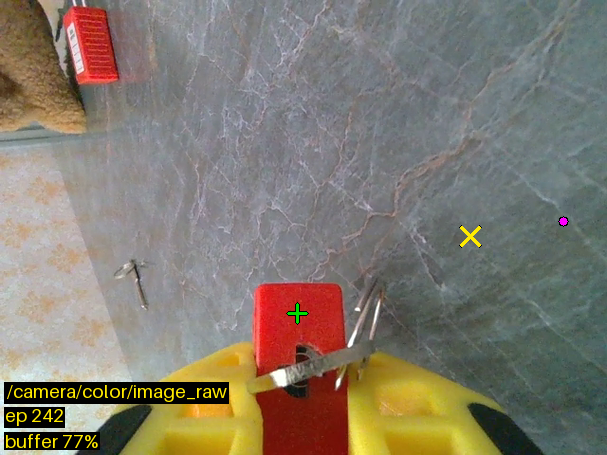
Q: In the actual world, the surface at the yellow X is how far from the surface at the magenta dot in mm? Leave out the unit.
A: 19
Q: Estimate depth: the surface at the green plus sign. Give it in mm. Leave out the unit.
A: 82
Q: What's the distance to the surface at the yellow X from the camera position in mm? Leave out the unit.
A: 86
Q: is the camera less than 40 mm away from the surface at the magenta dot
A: no
